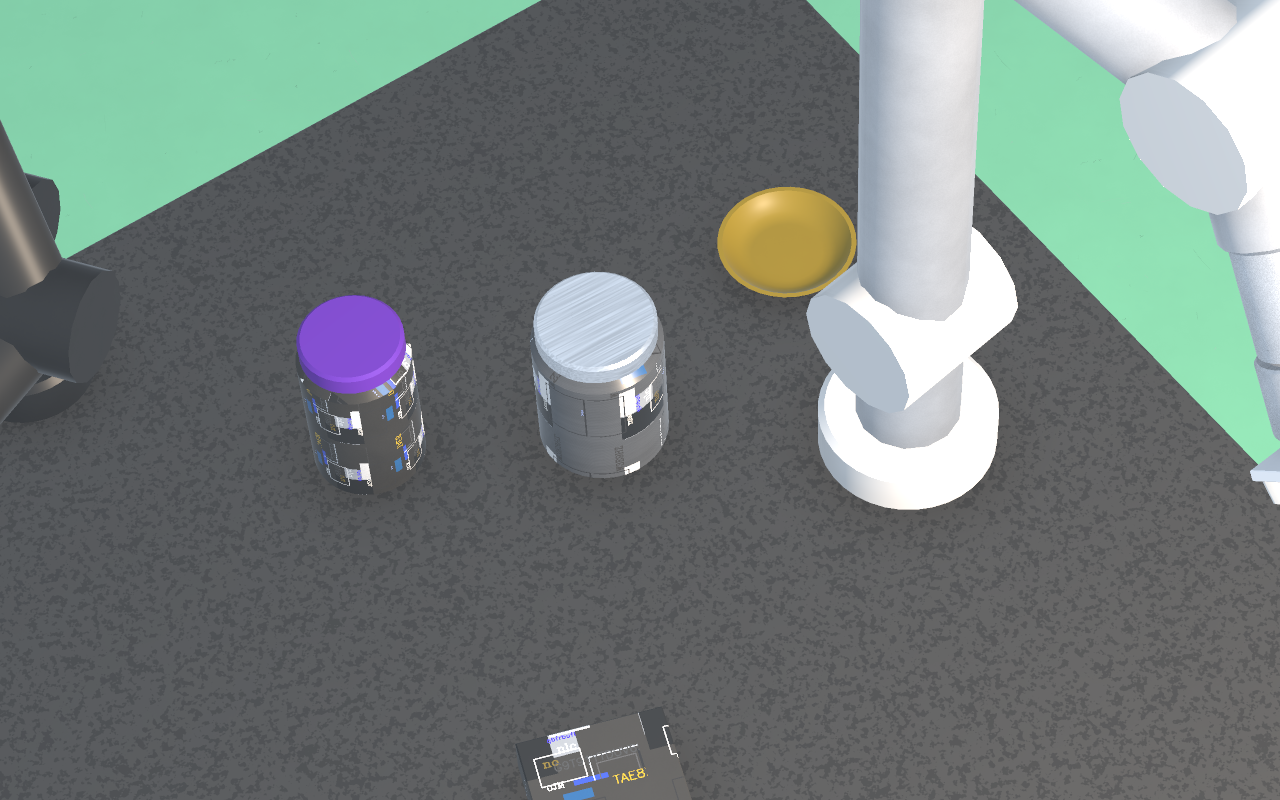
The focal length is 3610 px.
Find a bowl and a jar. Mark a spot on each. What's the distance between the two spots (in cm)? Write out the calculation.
Bowl: at (786, 241), depth ≈ 222.2 cm
Jar: at (599, 375), depth ≈ 204.5 cm
Gap across the image ≈ 14.1 cm
Depth gap = 222.2 − 204.5 = 17.7 cm
Straight-line distance = √(gap across the image² + depth gap²) = √(14.1² + 17.7²) = 22.6 cm
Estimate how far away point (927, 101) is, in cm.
183.7
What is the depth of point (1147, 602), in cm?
206.9
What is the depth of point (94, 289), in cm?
188.5
